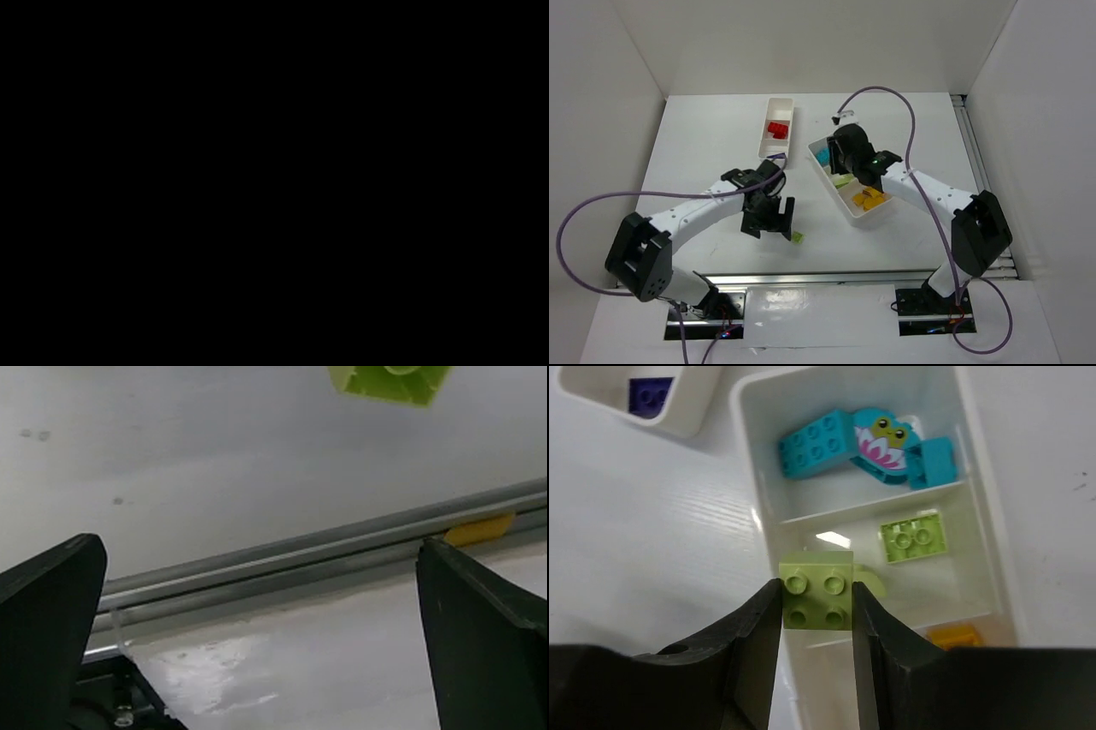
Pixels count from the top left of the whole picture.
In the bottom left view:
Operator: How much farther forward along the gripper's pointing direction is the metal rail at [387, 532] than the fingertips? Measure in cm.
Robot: 6.3 centimeters
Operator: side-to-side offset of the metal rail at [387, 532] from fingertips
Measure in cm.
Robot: 5.7 centimeters right
